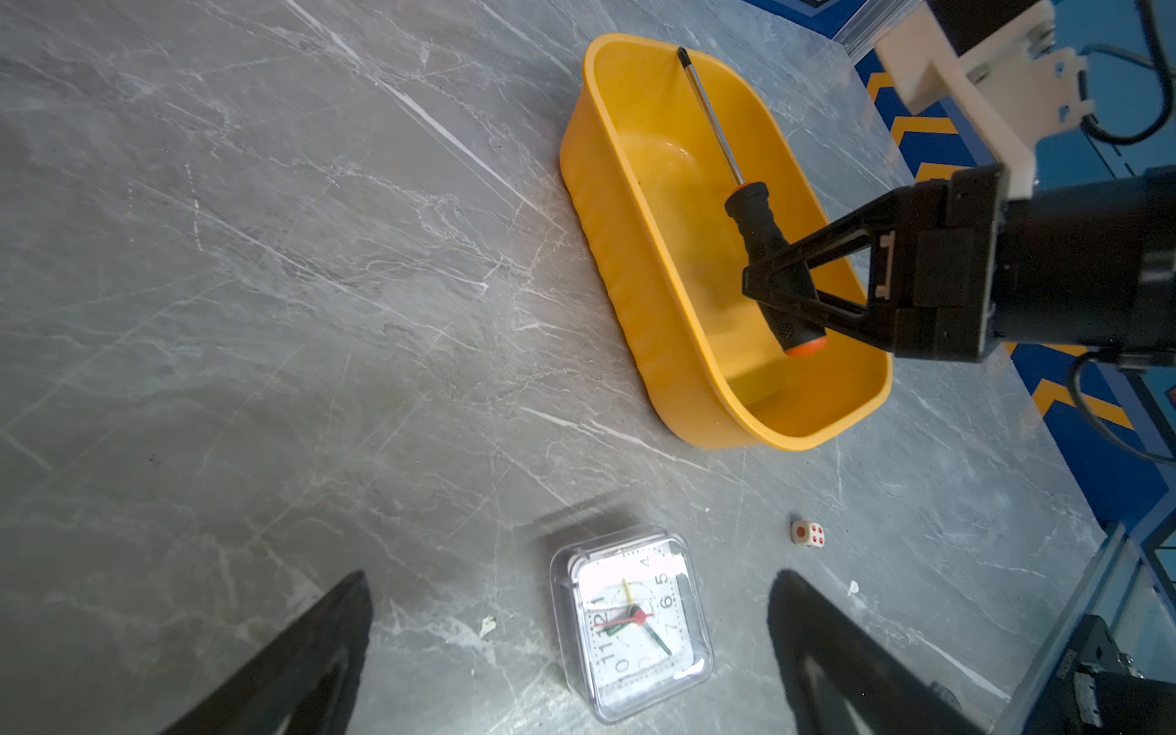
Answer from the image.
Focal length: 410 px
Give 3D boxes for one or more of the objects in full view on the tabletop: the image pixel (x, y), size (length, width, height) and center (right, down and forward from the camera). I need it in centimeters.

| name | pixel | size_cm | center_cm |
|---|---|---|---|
| square clock | [632, 631] | [6.1, 5.8, 3.2] | [1.6, 10.1, 18.6] |

